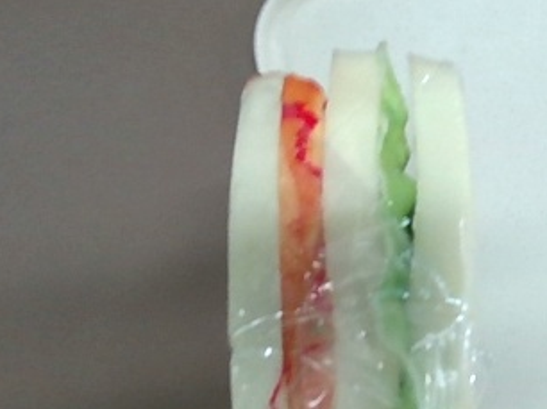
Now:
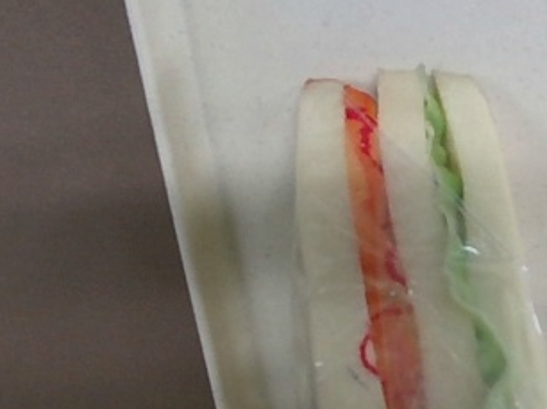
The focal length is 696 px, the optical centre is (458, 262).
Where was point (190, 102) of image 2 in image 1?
hidden
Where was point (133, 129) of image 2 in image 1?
hidden
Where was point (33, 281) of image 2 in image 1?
[193, 236]
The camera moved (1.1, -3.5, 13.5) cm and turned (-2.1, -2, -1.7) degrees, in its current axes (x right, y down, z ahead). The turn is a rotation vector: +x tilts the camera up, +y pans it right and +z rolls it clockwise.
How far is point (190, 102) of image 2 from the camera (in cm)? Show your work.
In image 1: hidden, so can't triangulate
Depth ≈ 19.1 cm
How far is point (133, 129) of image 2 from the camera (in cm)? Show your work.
In image 1: hidden, so can't triangulate
Depth ≈ 19.6 cm
